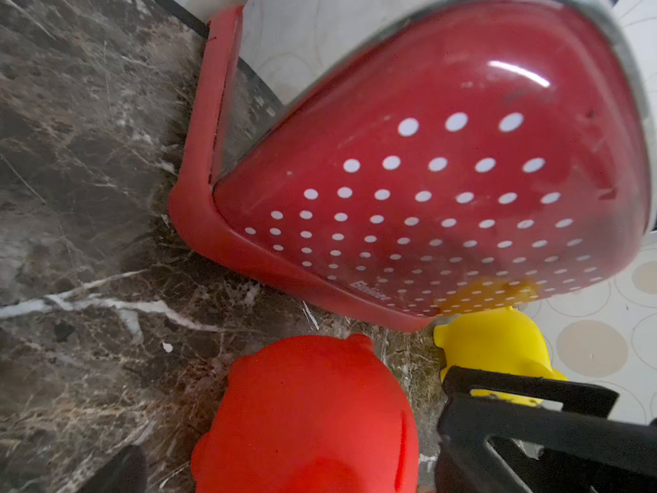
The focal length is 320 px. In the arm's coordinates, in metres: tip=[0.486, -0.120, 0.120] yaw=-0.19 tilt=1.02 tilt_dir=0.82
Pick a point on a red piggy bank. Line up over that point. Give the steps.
Red piggy bank: at (307, 454)
Where the gripper would land: (160, 437)
Gap right in the picture ~ 0.023 m
Gap up in the picture ~ -0.002 m
Picture right, in the arm's axes = (cos(yaw), sin(yaw)) = (cos(-0.19), sin(-0.19)) = (0.982, -0.189)
Picture up, in the arm's axes = (-sin(yaw), cos(yaw)) = (0.189, 0.982)
Move = gap right * picture right + gap up * picture up = 0.023 * (0.982, -0.189) + (-0.002) * (0.189, 0.982) = (0.022, -0.006) m
New position = tip + move = (0.486, -0.120) + (0.022, -0.006) = (0.508, -0.126) m
Distance to move = sqrt(0.022**2 + (-0.006)**2) = 0.023 m
Already lined up (within 0.02 m)? 0.023 >= 0.02, so no
